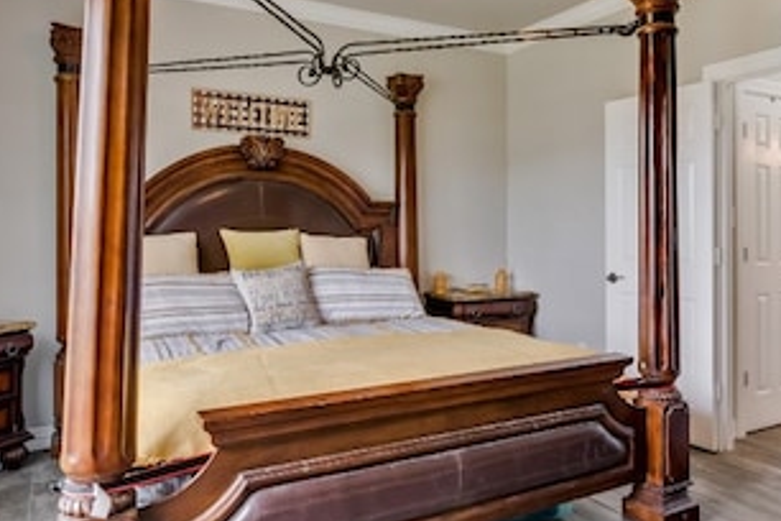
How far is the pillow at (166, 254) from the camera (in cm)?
389.6
